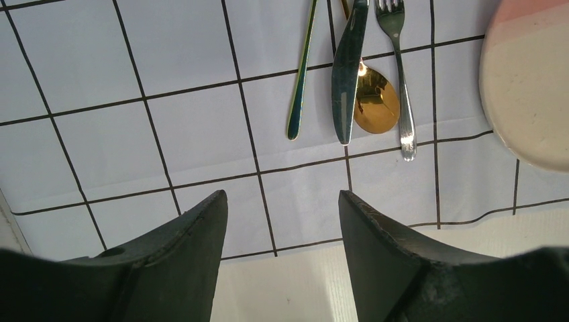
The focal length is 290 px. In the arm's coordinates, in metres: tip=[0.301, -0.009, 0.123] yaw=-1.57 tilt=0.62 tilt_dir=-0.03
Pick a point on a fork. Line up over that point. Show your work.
Fork: pixel (392, 15)
Where the gripper would land: (281, 148)
Error right in the image: about 0.089 m
Error up in the image: about 0.110 m
Image right, in the arm's axes = (cos(yaw), sin(yaw)) = (cos(-1.57), sin(-1.57)) = (0.001, -1.000)
Image up, in the arm's axes = (-sin(yaw), cos(yaw)) = (1.000, 0.001)
Move = error right * image right + error up * image up = 0.089 * (0.001, -1.000) + 0.110 * (1.000, 0.001) = (0.110, -0.089) m
New position = tip + move = (0.301, -0.009) + (0.110, -0.089) = (0.411, -0.098) m
Length of the move = sqrt(0.110^2 + (-0.089)^2) = 0.141 m
Lined up before the move (within 0.02 m)? 0.141 >= 0.02, so no
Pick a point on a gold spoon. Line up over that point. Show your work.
Gold spoon: pixel (376, 111)
Where the gripper would land: (281, 148)
Error right in the image: about 0.077 m
Error up in the image: about 0.035 m
Image right, in the arm's axes = (cos(yaw), sin(yaw)) = (cos(-1.57), sin(-1.57)) = (0.001, -1.000)
Image up, in the arm's axes = (-sin(yaw), cos(yaw)) = (1.000, 0.001)
Move = error right * image right + error up * image up = 0.077 * (0.001, -1.000) + 0.035 * (1.000, 0.001) = (0.035, -0.077) m
New position = tip + move = (0.301, -0.009) + (0.035, -0.077) = (0.336, -0.086) m
Length of the move = sqrt(0.035^2 + (-0.077)^2) = 0.085 m
Lined up before the move (within 0.02 m)? 0.085 >= 0.02, so no
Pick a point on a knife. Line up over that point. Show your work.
Knife: pixel (348, 53)
Where the gripper would land: (281, 148)
Error right in the image: about 0.053 m
Error up in the image: about 0.080 m
Image right, in the arm's axes = (cos(yaw), sin(yaw)) = (cos(-1.57), sin(-1.57)) = (0.001, -1.000)
Image up, in the arm's axes = (-sin(yaw), cos(yaw)) = (1.000, 0.001)
Move = error right * image right + error up * image up = 0.053 * (0.001, -1.000) + 0.080 * (1.000, 0.001) = (0.080, -0.053) m
New position = tip + move = (0.301, -0.009) + (0.080, -0.053) = (0.381, -0.062) m
Length of the move = sqrt(0.080^2 + (-0.053)^2) = 0.096 m
Lined up before the move (within 0.02 m)? 0.096 >= 0.02, so no
